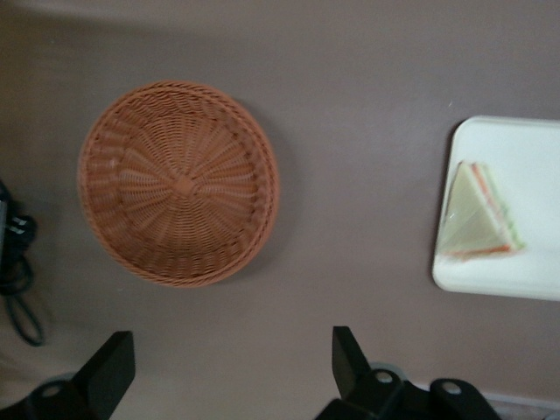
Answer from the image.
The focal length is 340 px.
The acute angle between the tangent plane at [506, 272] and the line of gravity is 90 degrees.
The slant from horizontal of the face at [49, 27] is 0 degrees.
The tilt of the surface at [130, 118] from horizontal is 56 degrees.
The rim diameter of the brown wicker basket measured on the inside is 27.4 cm.
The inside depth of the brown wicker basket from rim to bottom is 4.4 cm.
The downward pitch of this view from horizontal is 81 degrees.
